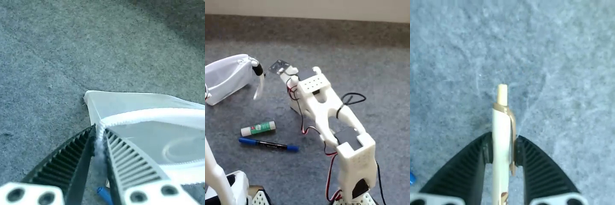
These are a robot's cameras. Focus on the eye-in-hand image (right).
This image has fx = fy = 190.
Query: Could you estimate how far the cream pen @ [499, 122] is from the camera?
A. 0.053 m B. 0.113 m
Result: B
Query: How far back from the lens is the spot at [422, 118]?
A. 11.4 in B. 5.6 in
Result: B
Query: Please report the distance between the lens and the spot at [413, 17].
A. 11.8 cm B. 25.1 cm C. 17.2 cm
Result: A
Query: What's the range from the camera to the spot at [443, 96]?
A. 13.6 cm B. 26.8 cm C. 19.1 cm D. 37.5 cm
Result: A
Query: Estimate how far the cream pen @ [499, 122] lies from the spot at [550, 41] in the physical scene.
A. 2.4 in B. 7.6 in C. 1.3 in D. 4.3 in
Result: A
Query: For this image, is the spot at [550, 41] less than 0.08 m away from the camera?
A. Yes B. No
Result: B
